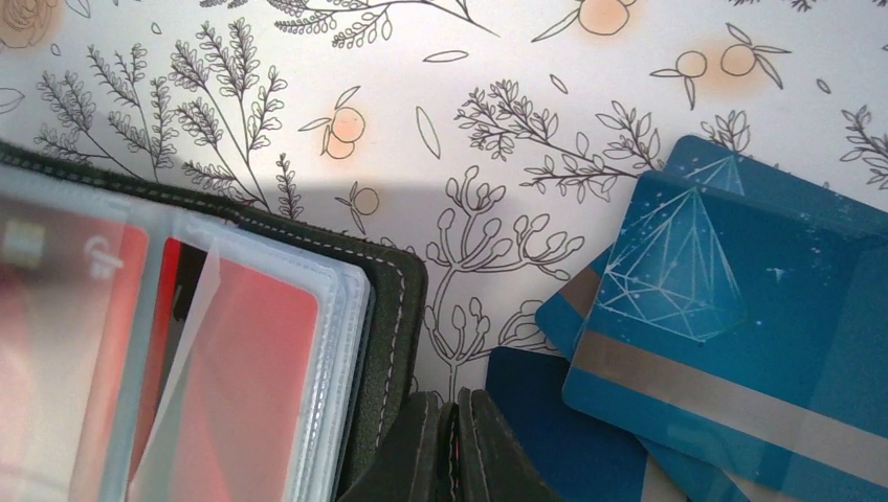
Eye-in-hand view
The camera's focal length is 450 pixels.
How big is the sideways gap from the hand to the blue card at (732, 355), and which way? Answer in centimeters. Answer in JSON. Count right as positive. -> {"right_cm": 5.6}
